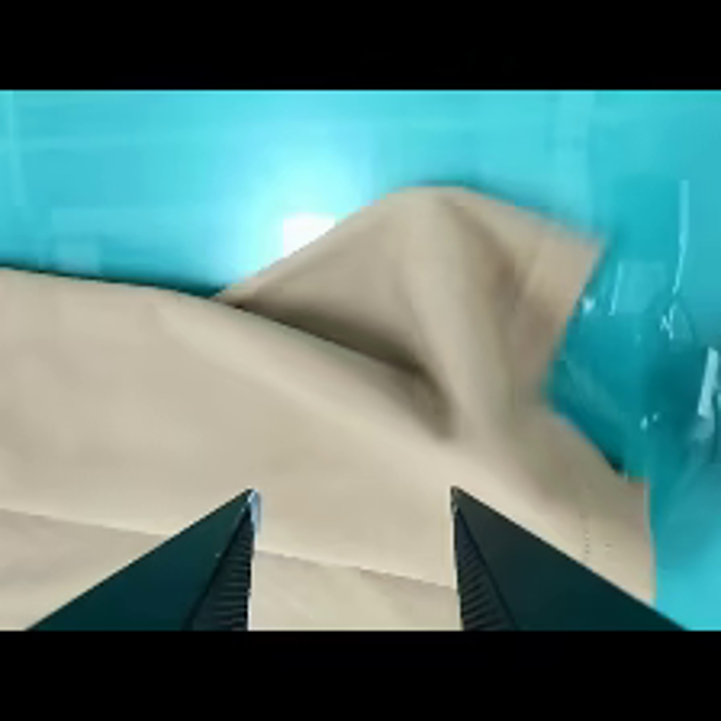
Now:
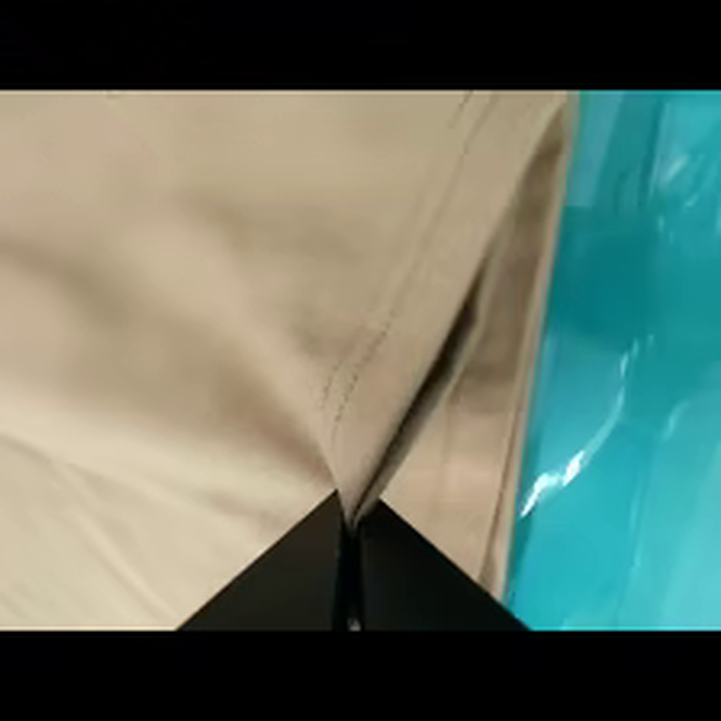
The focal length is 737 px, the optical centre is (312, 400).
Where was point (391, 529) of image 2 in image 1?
on the gripper
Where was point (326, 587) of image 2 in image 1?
on the gripper
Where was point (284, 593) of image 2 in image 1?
on the gripper
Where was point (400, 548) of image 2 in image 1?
on the gripper
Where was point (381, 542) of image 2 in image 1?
on the gripper
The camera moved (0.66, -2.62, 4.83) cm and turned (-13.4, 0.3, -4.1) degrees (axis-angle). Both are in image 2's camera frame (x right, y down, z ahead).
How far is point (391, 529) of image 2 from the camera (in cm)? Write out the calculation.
Match in image 1: it moves with the camera, so can't triangulate
Depth by eye ≈ 14.3 cm
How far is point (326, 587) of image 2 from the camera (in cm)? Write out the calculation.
Match in image 1: it moves with the camera, so can't triangulate
Depth by eye ≈ 11.5 cm
